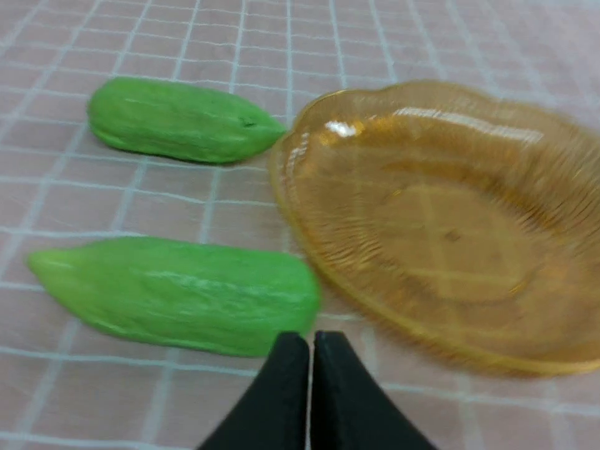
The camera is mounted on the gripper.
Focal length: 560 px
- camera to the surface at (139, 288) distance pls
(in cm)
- 24.2 centimetres
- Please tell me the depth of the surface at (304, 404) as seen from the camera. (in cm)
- 8.9 centimetres
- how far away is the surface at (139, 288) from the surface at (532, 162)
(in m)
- 0.279 metres
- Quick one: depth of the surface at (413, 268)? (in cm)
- 32.0 centimetres
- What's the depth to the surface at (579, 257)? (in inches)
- 13.6 inches
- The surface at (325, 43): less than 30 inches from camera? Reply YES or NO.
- YES
